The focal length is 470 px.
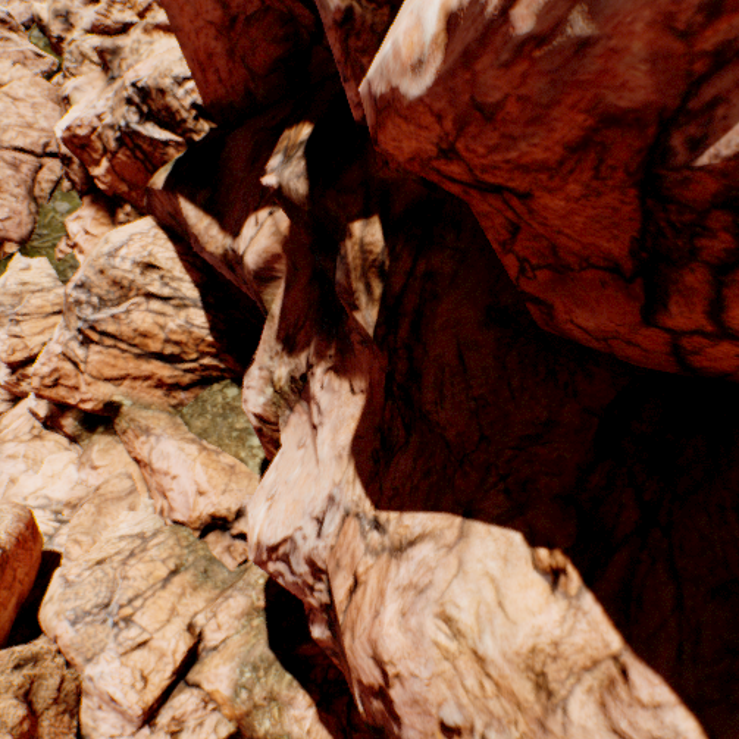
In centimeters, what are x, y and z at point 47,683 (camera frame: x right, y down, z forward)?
(-1326, 1306, 2085)

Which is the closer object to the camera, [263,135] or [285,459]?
[285,459]

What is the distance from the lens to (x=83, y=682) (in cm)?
2200

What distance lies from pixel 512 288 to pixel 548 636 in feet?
22.1

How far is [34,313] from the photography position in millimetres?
32522

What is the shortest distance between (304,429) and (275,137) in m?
12.4

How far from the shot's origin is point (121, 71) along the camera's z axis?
1299 inches

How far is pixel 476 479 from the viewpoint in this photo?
31.9 ft

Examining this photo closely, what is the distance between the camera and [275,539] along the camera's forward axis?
1560cm

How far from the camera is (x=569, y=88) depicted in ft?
16.1

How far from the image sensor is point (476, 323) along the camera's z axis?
35.1 feet

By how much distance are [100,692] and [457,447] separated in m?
20.9

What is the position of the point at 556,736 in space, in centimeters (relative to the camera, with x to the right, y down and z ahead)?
(284, 555, 697)

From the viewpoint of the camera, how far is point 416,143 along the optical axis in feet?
22.8

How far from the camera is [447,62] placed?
541cm

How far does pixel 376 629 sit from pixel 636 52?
34.4ft

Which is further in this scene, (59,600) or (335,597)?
(59,600)

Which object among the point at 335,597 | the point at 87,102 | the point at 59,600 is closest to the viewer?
the point at 335,597

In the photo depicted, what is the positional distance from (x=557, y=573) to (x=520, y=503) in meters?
1.41

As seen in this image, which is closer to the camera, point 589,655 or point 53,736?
point 589,655

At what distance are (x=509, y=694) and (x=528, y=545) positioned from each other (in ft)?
7.61

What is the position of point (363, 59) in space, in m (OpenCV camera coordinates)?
(-0.09, -6.86, 10.36)

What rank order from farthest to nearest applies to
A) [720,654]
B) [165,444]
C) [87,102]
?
[87,102] → [165,444] → [720,654]
